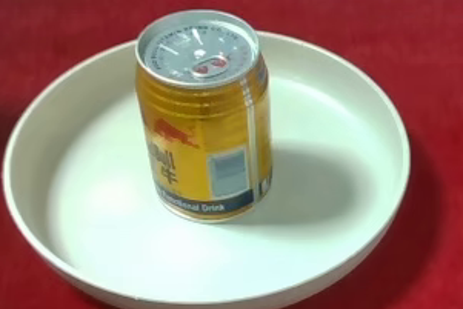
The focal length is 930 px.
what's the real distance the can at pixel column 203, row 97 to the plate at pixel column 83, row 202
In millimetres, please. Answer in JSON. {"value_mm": 109}
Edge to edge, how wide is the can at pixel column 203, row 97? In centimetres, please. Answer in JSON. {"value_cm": 6.1}
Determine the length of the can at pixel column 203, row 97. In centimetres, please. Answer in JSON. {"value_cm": 10.8}
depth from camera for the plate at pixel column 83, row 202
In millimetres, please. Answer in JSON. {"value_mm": 503}
